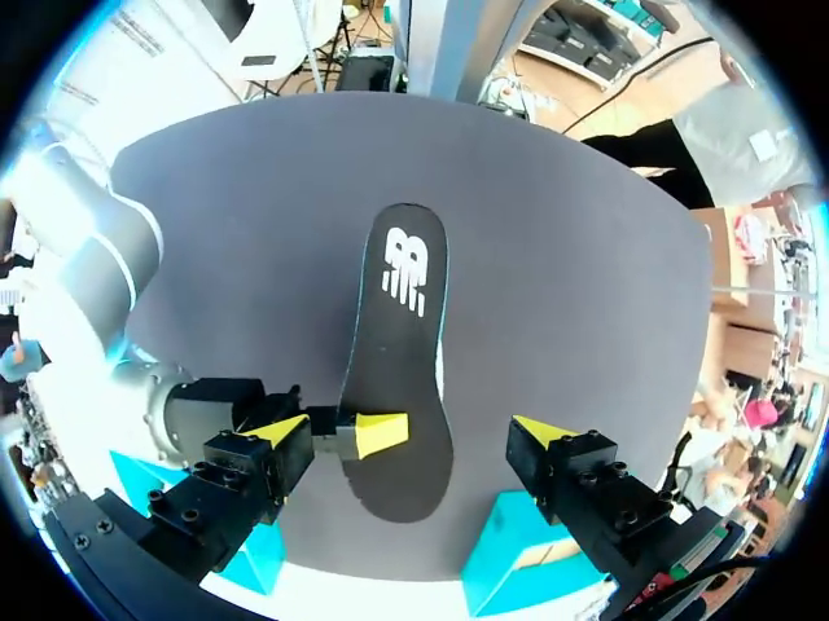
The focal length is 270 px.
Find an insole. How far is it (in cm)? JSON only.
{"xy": [395, 374], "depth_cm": 18.3}
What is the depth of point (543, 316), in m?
0.373
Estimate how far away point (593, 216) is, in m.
0.364
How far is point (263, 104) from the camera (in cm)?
32.1
